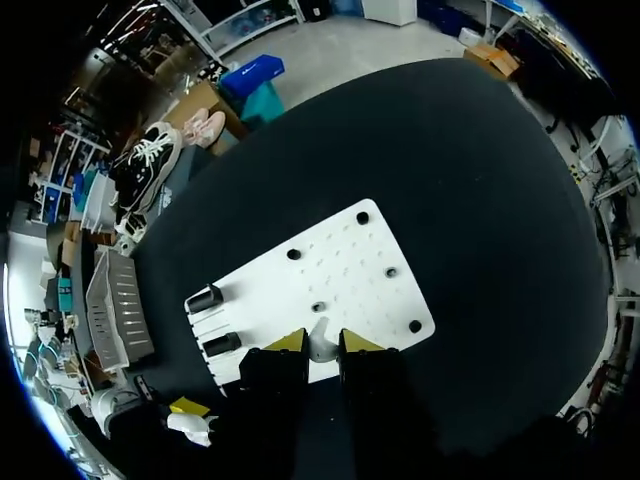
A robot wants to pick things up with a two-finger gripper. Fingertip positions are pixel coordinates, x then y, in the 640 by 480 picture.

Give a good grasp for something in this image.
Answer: [[205, 285], [216, 315]]

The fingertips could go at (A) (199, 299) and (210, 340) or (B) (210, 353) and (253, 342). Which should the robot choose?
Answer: B

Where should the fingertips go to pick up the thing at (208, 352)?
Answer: [[220, 327], [234, 358]]

